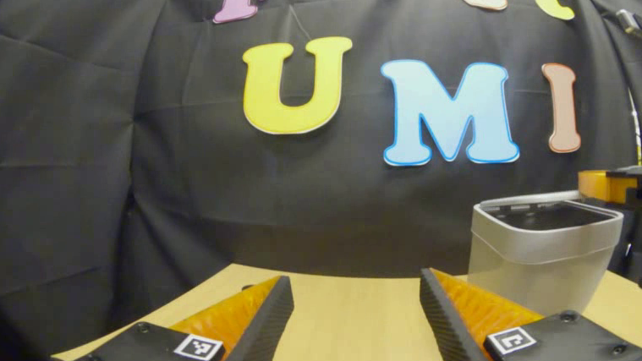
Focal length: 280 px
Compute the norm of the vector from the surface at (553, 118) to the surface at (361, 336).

about 88.4cm

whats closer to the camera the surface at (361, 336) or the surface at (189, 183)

the surface at (361, 336)

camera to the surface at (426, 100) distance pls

about 69.0cm

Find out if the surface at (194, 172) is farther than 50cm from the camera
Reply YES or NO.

YES

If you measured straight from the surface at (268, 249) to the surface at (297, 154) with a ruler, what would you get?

about 36.1cm

